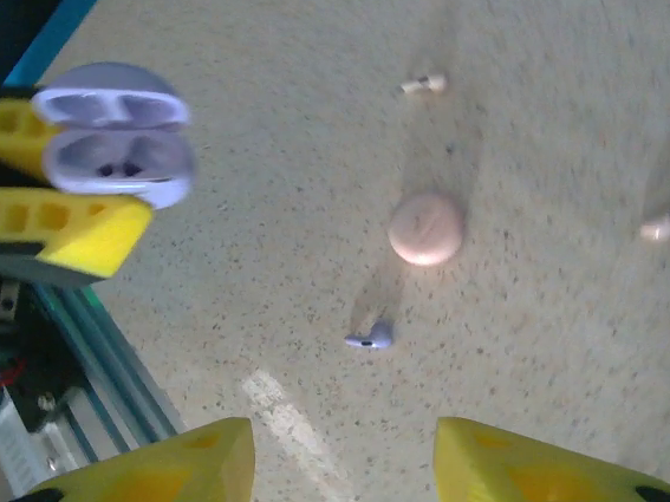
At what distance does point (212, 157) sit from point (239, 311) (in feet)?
0.462

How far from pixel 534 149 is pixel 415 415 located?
0.185 meters

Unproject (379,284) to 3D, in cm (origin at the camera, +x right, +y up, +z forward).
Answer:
(3.0, -2.3, 31.5)

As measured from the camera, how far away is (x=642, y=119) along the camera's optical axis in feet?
0.909

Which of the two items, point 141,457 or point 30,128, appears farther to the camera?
point 30,128

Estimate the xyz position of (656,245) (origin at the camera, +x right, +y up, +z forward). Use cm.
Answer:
(18.0, 0.3, 25.7)

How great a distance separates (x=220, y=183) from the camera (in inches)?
15.46

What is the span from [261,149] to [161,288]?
5.67 inches

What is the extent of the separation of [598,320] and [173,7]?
1.575ft

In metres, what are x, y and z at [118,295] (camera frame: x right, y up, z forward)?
(-0.191, -0.040, 0.406)

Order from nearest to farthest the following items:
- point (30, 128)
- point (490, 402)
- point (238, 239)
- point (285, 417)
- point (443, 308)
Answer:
point (30, 128) → point (490, 402) → point (443, 308) → point (285, 417) → point (238, 239)

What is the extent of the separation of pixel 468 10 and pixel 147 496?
0.369m

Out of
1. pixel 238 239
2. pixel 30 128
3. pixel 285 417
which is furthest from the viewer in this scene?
pixel 238 239

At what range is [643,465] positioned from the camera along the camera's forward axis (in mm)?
233

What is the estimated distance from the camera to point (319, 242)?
34.1cm

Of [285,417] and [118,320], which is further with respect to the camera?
[118,320]

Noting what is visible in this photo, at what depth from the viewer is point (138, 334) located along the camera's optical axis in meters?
0.386

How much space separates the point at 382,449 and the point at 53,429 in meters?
0.298

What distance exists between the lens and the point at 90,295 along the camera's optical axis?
42.0cm

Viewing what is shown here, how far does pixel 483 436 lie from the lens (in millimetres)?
78

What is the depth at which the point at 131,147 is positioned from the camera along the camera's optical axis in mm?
161

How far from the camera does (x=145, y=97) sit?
0.154 m

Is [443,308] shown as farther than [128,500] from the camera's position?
Yes
